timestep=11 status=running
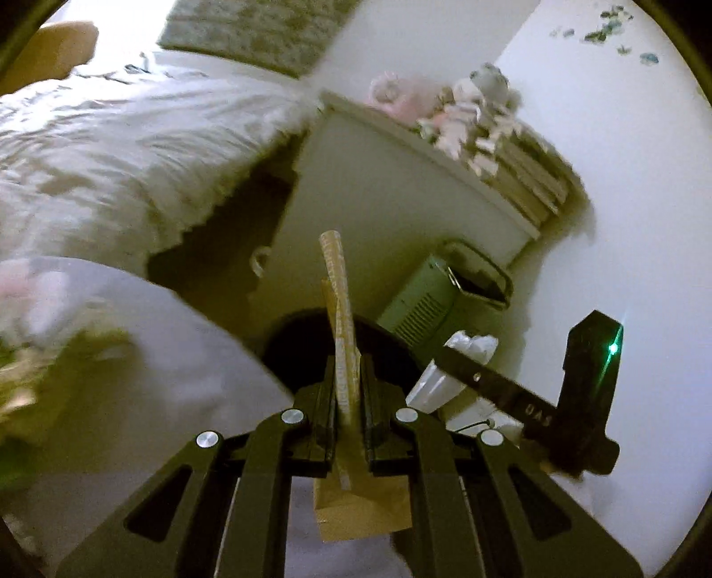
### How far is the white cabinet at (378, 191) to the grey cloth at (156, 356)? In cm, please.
Approximately 47.7 centimeters

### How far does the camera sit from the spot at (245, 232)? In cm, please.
Approximately 115.5 centimeters

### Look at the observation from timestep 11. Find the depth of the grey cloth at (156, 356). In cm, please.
Approximately 15.5 centimeters

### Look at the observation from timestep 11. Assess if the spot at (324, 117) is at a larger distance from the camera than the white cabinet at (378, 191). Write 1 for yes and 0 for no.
0

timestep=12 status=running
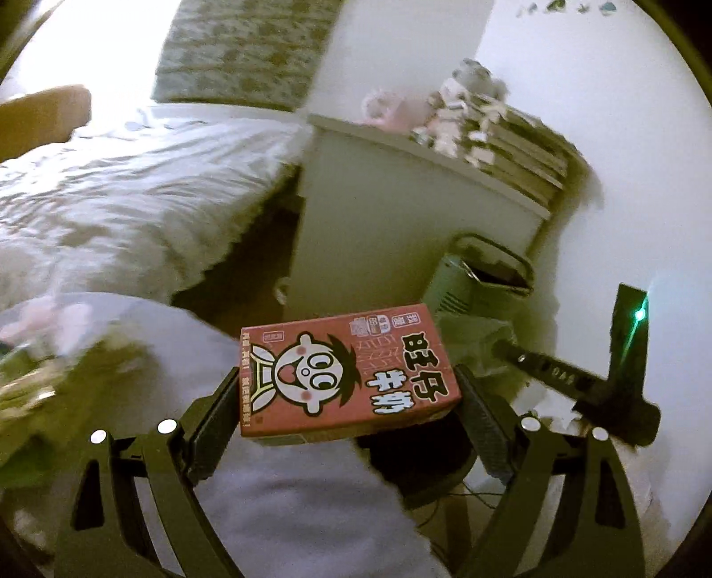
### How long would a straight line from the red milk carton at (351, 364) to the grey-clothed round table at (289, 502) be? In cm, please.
Approximately 11.1 centimeters

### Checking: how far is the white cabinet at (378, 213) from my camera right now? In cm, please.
Approximately 55.2 centimeters

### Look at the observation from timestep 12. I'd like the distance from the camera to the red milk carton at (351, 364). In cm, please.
Approximately 10.1 centimeters

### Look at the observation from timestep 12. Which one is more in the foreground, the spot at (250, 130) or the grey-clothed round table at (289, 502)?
The grey-clothed round table at (289, 502)

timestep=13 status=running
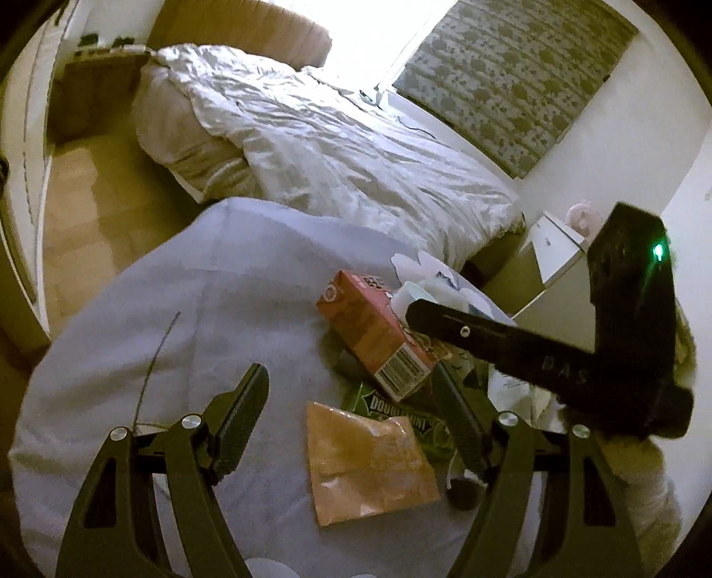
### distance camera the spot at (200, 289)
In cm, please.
Approximately 14.6 centimeters

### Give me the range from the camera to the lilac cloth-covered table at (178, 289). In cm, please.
Approximately 13.7 centimeters

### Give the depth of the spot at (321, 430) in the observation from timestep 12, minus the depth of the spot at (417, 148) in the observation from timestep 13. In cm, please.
-132.7 centimeters

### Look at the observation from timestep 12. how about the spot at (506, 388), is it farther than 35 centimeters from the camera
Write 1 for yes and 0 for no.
1

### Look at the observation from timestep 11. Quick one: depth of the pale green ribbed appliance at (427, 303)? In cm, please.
Approximately 51.3 centimeters

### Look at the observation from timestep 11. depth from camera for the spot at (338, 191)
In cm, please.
Approximately 51.5 centimeters

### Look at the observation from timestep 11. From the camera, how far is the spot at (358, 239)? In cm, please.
Approximately 58.5 centimeters

